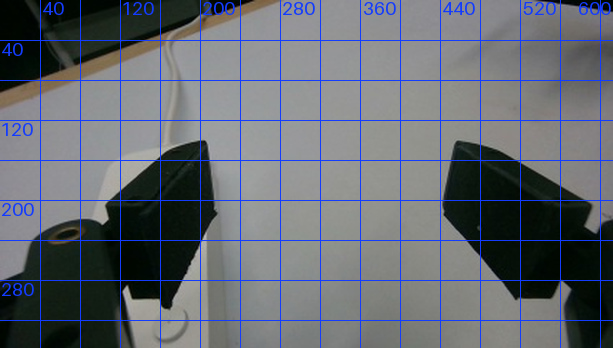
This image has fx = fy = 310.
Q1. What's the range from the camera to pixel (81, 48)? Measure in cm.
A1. 165.0

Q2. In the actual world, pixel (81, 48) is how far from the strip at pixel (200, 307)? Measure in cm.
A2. 202.6

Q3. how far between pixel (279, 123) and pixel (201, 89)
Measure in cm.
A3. 12.0

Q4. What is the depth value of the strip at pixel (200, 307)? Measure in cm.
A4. 14.5

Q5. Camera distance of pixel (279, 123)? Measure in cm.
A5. 29.6

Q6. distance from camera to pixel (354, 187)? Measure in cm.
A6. 23.2

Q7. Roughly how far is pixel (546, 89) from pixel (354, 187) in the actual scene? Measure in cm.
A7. 23.8

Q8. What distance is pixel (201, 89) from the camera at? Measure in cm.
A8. 35.3

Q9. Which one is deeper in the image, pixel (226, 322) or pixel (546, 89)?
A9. pixel (546, 89)

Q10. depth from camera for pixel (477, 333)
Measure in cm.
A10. 15.8

